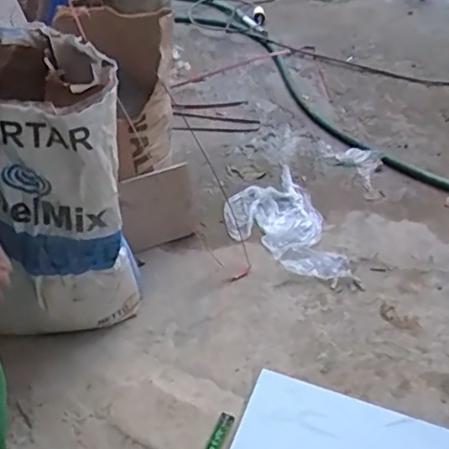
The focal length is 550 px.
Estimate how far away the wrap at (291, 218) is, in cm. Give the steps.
Edges: (285, 166), (357, 283)
Real span ~ 31.1 cm
Apparent span = sqrt((357 - 285)**2 + (283 - 166)**2) = 137 px
Depth = focal length * real span / apparent span = 550 * 31.1 / 137 = 124.9 cm
